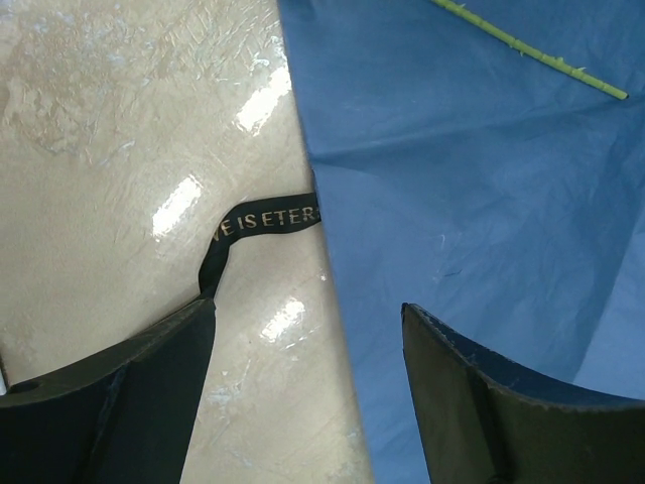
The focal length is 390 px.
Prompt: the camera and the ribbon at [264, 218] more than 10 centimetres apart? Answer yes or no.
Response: Yes

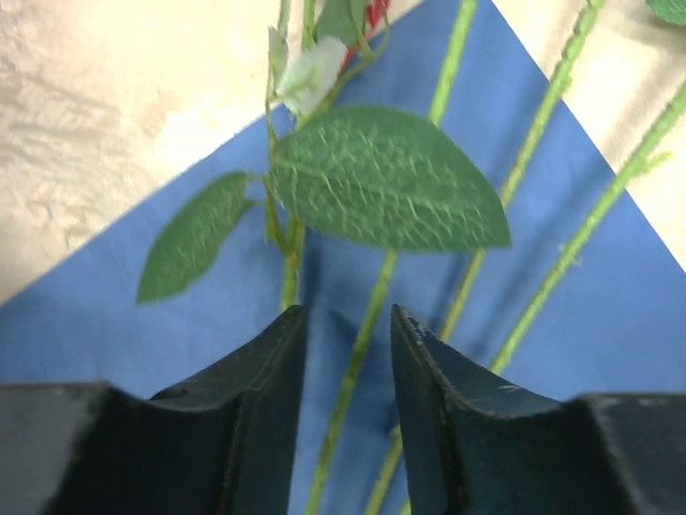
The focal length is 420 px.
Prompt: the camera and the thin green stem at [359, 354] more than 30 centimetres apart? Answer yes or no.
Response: No

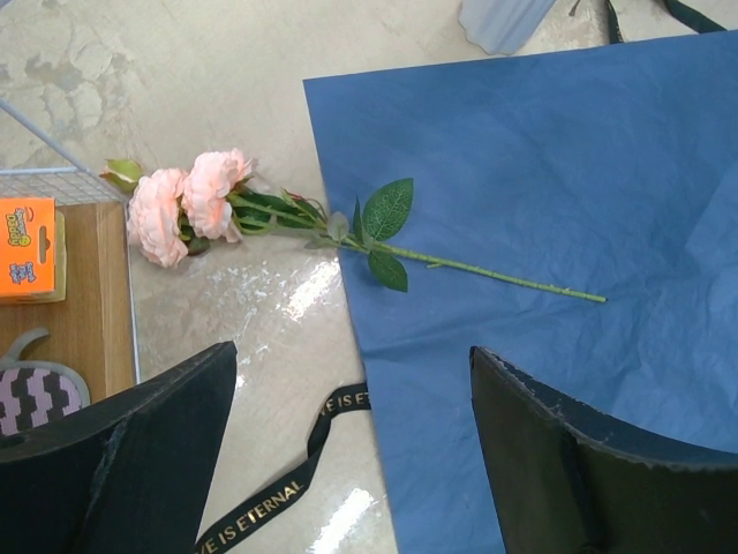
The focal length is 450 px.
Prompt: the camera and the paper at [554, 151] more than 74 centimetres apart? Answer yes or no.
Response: No

